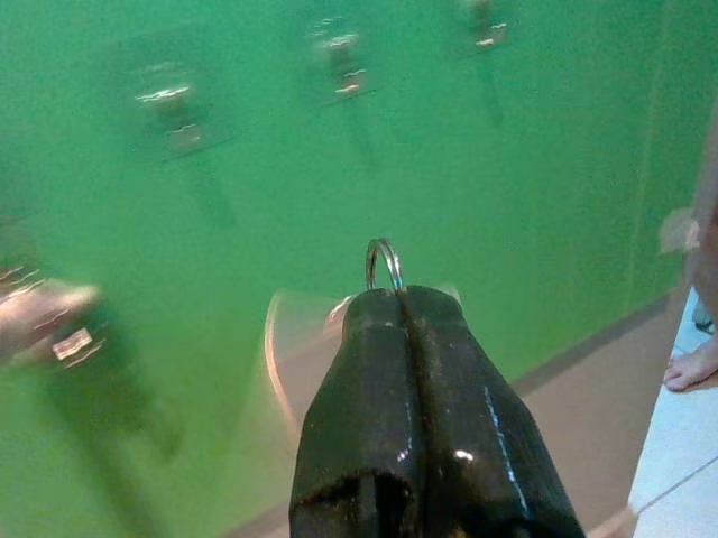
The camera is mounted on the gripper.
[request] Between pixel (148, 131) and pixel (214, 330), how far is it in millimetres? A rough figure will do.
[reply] About 113 mm.
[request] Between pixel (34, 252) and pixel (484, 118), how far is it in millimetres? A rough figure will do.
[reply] About 247 mm.
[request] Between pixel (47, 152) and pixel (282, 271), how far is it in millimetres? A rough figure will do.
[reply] About 123 mm.
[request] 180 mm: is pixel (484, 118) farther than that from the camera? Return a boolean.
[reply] true
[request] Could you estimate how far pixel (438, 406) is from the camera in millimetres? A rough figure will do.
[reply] I'd estimate 62 mm.
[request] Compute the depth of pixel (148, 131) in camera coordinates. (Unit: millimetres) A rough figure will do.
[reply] That's 205 mm.
